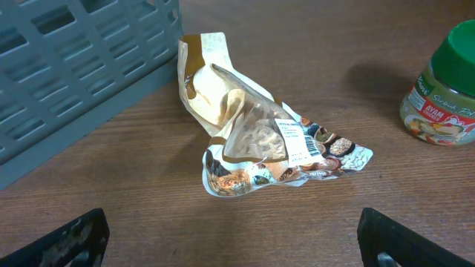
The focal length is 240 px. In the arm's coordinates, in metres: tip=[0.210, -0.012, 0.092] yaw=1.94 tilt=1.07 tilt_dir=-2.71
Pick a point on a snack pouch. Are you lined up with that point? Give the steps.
Snack pouch: at (271, 148)
Going straight down, the gripper lands at: (248, 262)
Gap right in the image ≈ 0.020 m
Gap up in the image ≈ 0.066 m
Image right, in the arm's axes = (cos(yaw), sin(yaw)) = (cos(1.94), sin(1.94)) = (-0.361, 0.933)
Image up, in the arm's axes = (-sin(yaw), cos(yaw)) = (-0.933, -0.361)
Move = gap right · image right + gap up · image up = 0.020 · (-0.361, 0.933) + 0.066 · (-0.933, -0.361) = (-0.069, -0.005) m
New position = tip + move = (0.210, -0.012) + (-0.069, -0.005) = (0.141, -0.017) m
Distance to move = √((-0.069)² + (-0.005)²) = 0.069 m
Lined up (within 0.02 m)? 0.069 ≥ 0.02, so no
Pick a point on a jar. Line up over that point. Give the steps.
Jar: at (438, 106)
Going straight down, the gripper lands at: (248, 262)
Gap right in the image ≈ 0.158 m
Gap up in the image ≈ 0.105 m
Image right, in the arm's axes = (cos(yaw), sin(yaw)) = (cos(1.94), sin(1.94)) = (-0.361, 0.933)
Image up, in the arm's axes = (-sin(yaw), cos(yaw)) = (-0.933, -0.361)
Move = gap right · image right + gap up · image up = 0.158 · (-0.361, 0.933) + 0.105 · (-0.933, -0.361) = (-0.155, 0.110) m
New position = tip + move = (0.210, -0.012) + (-0.155, 0.110) = (0.055, 0.098) m
Distance to move = √((-0.155)² + 0.110²) = 0.190 m
Already lined up (within 0.02 m)? 0.190 ≥ 0.02, so no
